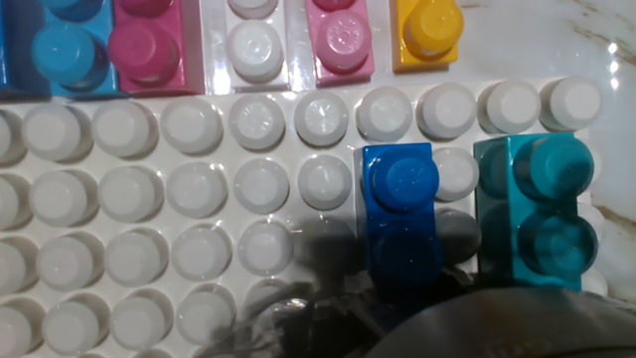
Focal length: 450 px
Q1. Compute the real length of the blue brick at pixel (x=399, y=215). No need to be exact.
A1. Best guess, 0.06 meters.

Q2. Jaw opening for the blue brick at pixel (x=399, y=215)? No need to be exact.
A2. That'd be about 0.03 meters.

